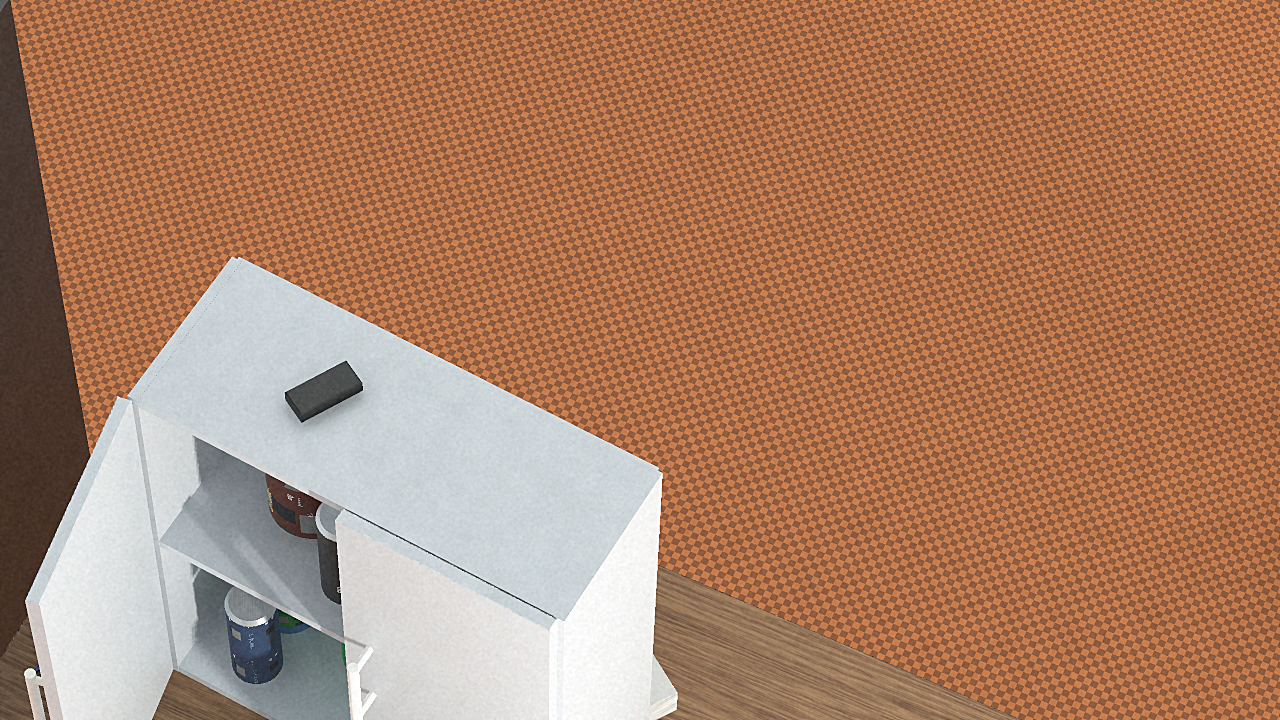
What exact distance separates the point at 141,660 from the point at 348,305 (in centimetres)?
143.1

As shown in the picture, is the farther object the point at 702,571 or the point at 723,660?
the point at 702,571

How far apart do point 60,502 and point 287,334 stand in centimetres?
97.9

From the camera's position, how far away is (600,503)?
12.460 ft

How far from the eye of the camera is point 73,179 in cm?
562.9

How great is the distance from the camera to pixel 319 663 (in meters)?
4.30

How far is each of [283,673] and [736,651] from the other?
1.546ft

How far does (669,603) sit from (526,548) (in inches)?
23.90

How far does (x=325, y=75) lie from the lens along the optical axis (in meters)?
5.73

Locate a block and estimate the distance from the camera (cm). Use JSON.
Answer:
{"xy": [323, 391], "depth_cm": 383.6}

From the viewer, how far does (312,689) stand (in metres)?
4.28

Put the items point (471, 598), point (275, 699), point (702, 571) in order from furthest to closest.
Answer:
1. point (702, 571)
2. point (275, 699)
3. point (471, 598)

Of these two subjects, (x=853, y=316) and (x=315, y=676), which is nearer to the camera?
(x=315, y=676)

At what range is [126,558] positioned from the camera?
13.079ft

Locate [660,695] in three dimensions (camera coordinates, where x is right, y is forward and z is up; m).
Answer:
(0.021, 4.256, -0.344)

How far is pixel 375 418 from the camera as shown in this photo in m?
3.84

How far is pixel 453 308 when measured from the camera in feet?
18.15

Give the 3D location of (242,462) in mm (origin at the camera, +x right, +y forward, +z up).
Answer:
(-394, 4118, -102)
